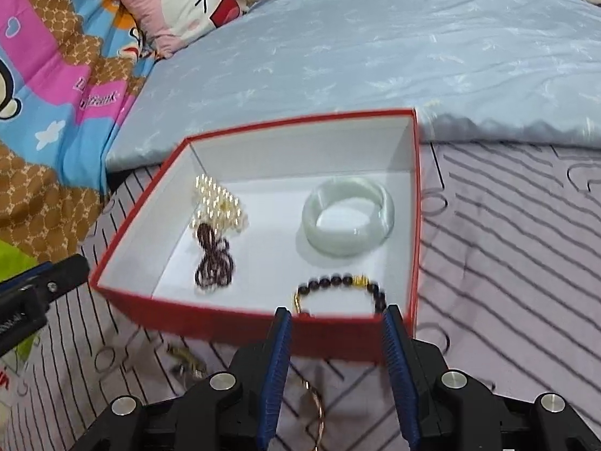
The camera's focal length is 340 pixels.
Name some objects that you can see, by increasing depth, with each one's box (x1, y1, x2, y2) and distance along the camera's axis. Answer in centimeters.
1. black bead bracelet: [293, 274, 388, 314]; 23.4 cm
2. pale green jade bangle: [302, 176, 394, 257]; 24.0 cm
3. red and white box: [91, 110, 420, 362]; 26.1 cm
4. dark brown cord: [195, 223, 235, 289]; 26.5 cm
5. gold hair clip: [191, 175, 247, 236]; 28.1 cm

